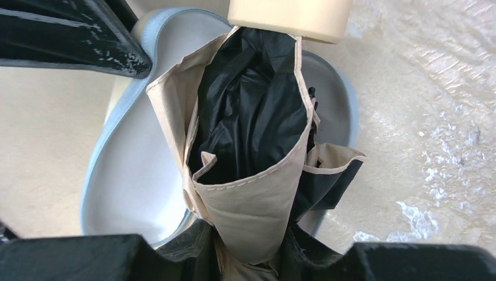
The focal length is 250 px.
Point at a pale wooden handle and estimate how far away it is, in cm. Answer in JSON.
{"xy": [291, 17], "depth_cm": 9.3}
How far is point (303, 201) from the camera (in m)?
0.11
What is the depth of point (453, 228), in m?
0.17
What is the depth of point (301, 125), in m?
0.09
